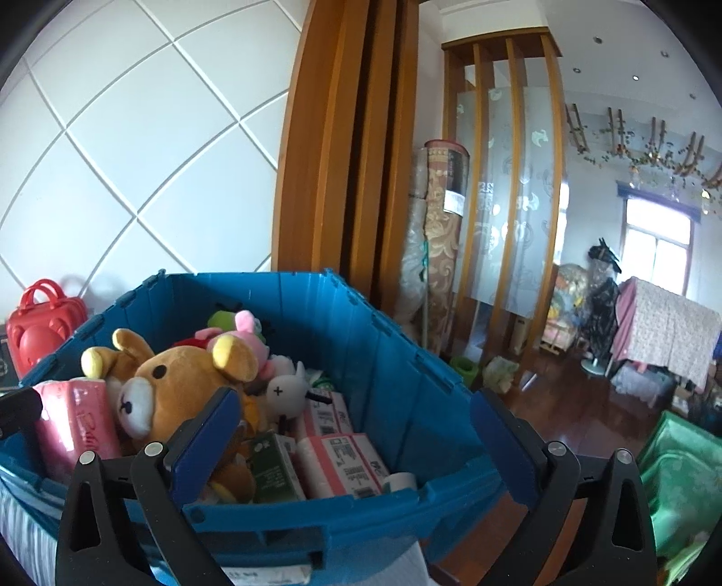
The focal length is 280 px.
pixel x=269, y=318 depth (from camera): 61.4 cm.
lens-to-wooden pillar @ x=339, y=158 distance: 75.7 cm.
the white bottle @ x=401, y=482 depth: 22.0 cm.
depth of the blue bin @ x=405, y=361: 28.1 cm.
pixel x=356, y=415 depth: 38.4 cm.
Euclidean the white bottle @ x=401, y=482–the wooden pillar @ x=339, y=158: 82.2 cm.
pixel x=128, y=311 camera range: 32.1 cm.
